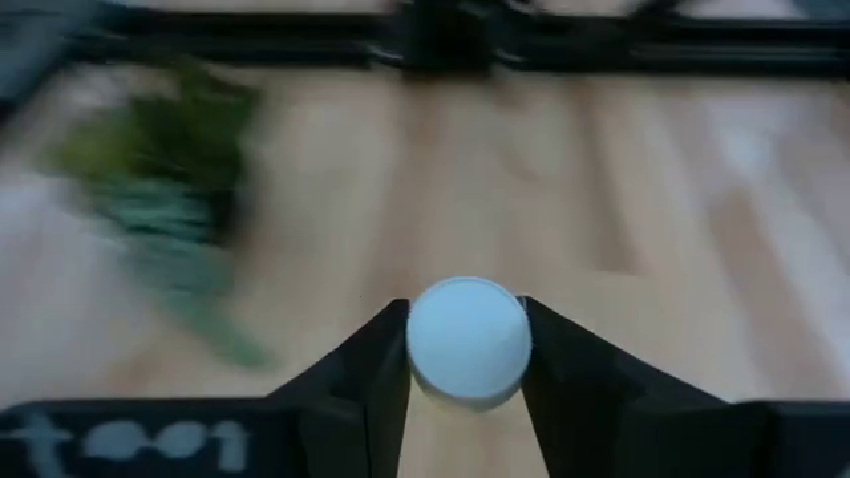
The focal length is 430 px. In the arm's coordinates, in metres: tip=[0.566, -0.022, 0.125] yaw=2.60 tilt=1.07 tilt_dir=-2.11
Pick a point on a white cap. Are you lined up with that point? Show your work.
White cap: at (468, 336)
Where the gripper would land if it went straight down: (468, 318)
Offset right in the picture ≈ -0.002 m
Offset up in the picture ≈ -0.014 m
Picture right, in the arm's axes = (cos(yaw), sin(yaw)) = (cos(2.60), sin(2.60)) = (-0.857, 0.516)
Picture up, in the arm's axes = (-sin(yaw), cos(yaw)) = (-0.516, -0.857)
Move = offset right × picture right + offset up × picture up = -0.002 × (-0.857, 0.516) + (-0.014) × (-0.516, -0.857) = (0.009, 0.011) m
Target = tip + move = (0.566, -0.022) + (0.009, 0.011) = (0.575, -0.011) m
Length of the move = √(0.009² + 0.011²) = 0.014 m
Lined up (within 0.02 m)? 0.014 < 0.02, so yes
